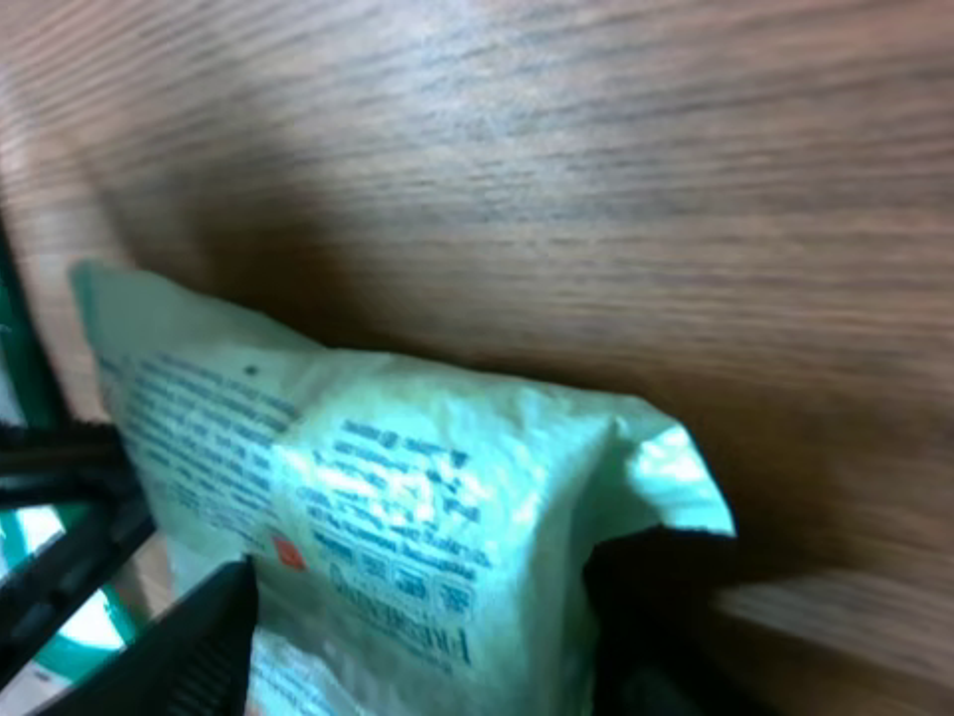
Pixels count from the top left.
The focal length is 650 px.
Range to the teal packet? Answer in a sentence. The camera sees the teal packet at a depth of 7.8 cm.
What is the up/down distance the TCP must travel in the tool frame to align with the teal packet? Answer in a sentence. In the gripper's frame, the teal packet's up/down displacement from the approach line is 2.5 cm up.
